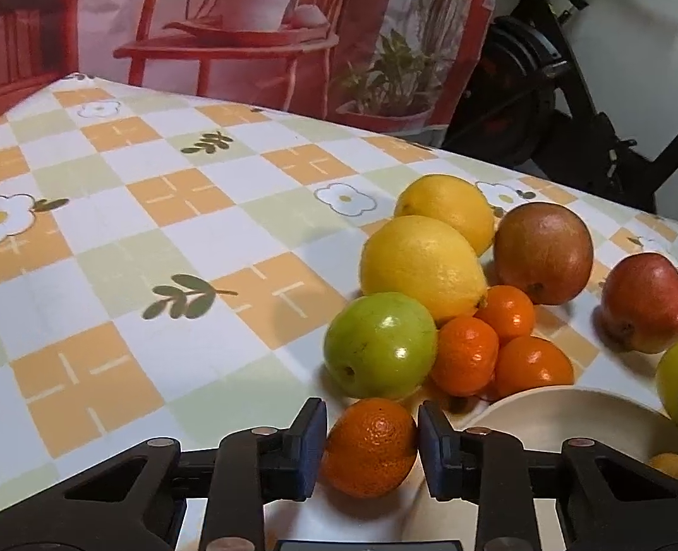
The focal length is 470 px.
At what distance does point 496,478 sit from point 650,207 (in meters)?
1.31

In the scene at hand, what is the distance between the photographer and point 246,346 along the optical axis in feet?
0.71

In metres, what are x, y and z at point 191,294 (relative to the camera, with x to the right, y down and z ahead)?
(-0.076, 0.009, 0.234)

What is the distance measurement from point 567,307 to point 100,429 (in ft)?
0.94

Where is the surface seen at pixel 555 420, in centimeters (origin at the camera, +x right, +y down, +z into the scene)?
(10.0, 6.7, 19.5)

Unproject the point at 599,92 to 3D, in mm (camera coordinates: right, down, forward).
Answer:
(823, -602, 1273)

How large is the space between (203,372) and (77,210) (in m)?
0.15

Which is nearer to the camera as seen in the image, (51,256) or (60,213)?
(51,256)

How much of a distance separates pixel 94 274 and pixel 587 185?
4.277 ft

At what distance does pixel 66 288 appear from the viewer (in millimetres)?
216

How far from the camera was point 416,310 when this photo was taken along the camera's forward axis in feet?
0.65

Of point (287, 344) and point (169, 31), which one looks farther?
point (169, 31)

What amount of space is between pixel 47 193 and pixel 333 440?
0.25m

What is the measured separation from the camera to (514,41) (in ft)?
3.82

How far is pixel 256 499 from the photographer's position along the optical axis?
0.247 ft

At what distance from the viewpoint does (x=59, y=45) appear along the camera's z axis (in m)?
0.54

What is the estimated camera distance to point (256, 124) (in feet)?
1.32

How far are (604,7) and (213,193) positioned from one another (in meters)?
1.49

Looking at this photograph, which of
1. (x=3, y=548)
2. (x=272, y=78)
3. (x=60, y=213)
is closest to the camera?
(x=3, y=548)

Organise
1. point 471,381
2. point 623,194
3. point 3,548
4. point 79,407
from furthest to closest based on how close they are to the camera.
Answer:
1. point 623,194
2. point 471,381
3. point 79,407
4. point 3,548

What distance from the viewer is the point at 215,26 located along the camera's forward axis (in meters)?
0.71

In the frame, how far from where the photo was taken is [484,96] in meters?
1.29
